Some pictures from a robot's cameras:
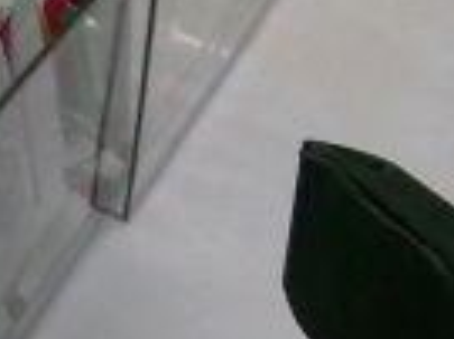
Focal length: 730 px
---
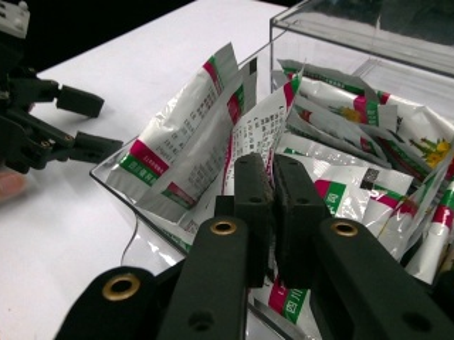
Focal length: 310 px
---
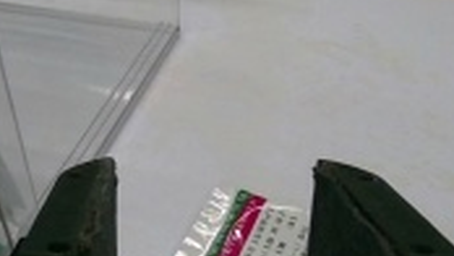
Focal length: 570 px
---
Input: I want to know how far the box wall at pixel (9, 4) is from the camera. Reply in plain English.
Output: The depth of the box wall at pixel (9, 4) is 16.4cm.
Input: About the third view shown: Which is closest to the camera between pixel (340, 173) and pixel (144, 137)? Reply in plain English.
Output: Looking at pixel (340, 173) and pixel (144, 137), what sits nearer the lens is pixel (340, 173).
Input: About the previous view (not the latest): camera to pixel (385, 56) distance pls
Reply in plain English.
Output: Measured from the camera, pixel (385, 56) is 15.4cm away.
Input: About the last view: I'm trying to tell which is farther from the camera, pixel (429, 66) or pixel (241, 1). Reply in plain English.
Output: Of the pair pixel (429, 66) and pixel (241, 1), the one farther out is pixel (241, 1).
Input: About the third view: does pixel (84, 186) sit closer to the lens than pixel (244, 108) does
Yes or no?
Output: yes
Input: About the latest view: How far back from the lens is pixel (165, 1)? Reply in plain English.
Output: The z-distance from the camera to pixel (165, 1) is 30.3cm.
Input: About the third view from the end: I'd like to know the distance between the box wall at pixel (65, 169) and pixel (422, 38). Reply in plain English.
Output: The segment joining the box wall at pixel (65, 169) and pixel (422, 38) has a length of 21.4cm.
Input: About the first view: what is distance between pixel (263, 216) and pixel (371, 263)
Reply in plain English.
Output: The straight-line distance between pixel (263, 216) and pixel (371, 263) is 17.1cm.
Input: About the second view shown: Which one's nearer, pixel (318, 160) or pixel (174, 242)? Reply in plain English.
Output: Looking at pixel (318, 160) and pixel (174, 242), the camera sits closer to pixel (174, 242).
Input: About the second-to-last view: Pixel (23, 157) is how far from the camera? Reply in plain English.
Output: The estimated depth of pixel (23, 157) from the camera is 22.5cm.
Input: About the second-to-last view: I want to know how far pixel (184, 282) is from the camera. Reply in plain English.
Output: The camera's distance to pixel (184, 282) comes out to 5.6cm.
